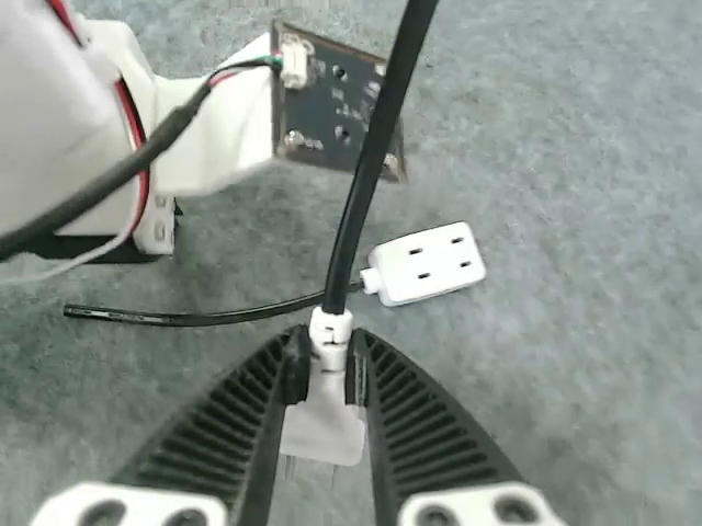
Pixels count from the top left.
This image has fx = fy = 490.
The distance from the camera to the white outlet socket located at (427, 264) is 22.9 centimeters.
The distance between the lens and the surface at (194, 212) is 23.1 centimeters.
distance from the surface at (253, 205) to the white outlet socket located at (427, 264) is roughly 8.7 centimeters
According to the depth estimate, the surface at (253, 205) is 23.7 centimeters from the camera.
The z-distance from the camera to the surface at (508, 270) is 25.2 centimeters.
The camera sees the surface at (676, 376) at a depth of 25.3 centimeters.
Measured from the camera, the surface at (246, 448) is 8.9 centimeters away.
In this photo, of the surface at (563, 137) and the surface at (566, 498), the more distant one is the surface at (563, 137).
